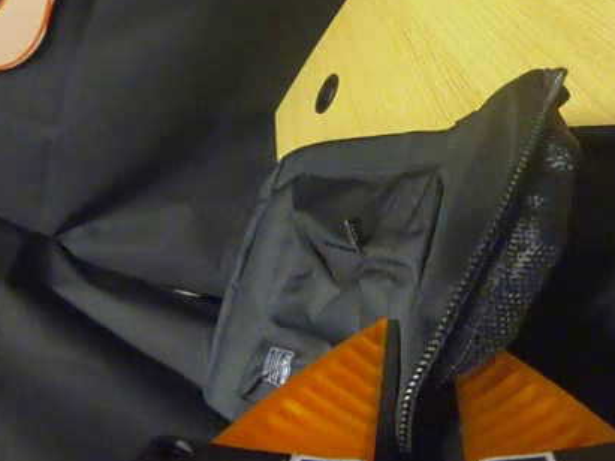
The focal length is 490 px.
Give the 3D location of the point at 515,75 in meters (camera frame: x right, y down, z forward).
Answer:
(0.151, -0.126, 0.307)

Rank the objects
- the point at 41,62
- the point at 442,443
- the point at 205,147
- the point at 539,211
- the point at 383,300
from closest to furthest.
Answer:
the point at 442,443 → the point at 539,211 → the point at 383,300 → the point at 41,62 → the point at 205,147

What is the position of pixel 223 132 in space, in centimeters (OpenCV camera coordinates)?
(-15.9, -20.0, 86.2)

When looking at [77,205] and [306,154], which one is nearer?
[306,154]

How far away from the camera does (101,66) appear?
0.682 metres

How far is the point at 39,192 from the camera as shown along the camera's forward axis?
903mm

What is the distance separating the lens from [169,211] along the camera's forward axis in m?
1.033

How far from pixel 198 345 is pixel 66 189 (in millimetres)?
440

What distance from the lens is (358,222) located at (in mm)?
341

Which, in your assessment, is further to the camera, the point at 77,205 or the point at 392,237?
the point at 77,205

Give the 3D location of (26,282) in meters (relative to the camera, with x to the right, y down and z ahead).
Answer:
(-0.593, 0.154, 0.882)

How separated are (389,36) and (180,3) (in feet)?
1.071

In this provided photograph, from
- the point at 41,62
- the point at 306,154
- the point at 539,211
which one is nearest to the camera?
the point at 539,211

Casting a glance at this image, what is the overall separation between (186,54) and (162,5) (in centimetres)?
10.6

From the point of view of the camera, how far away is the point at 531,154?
0.123m

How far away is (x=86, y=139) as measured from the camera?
0.812 m

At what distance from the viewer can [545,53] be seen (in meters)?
0.282

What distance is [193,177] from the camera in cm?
95.9

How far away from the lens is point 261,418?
9.7cm

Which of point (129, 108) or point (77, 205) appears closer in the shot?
point (129, 108)

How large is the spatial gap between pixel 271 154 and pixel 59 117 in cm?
42.0

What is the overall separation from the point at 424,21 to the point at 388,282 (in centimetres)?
32.2

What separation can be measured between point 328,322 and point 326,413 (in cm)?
24.2
